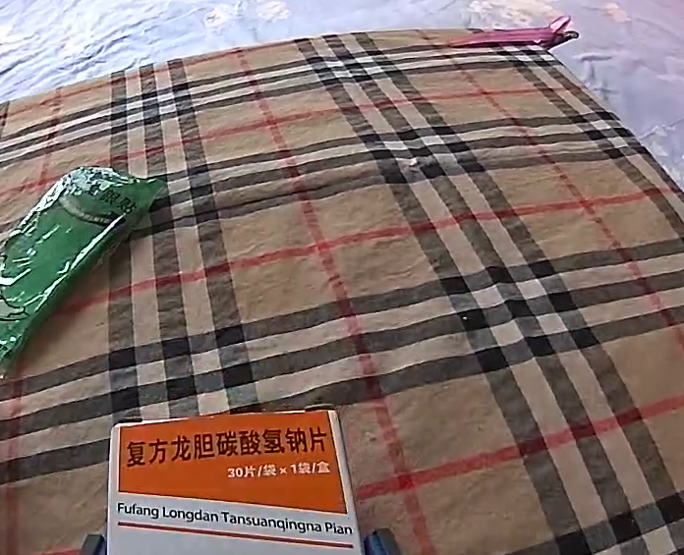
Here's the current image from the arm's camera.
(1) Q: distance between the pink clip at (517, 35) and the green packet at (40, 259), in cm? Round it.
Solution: ~29 cm
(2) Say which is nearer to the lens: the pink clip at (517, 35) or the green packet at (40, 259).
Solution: Looks like the green packet.
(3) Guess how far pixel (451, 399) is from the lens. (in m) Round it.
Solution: About 0.16 m from the camera.
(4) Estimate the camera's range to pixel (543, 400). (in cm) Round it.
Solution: Roughly 16 cm.
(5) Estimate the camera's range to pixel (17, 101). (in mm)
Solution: Maybe 303 mm.
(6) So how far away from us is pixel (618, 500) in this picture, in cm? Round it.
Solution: Roughly 14 cm from the viewpoint.
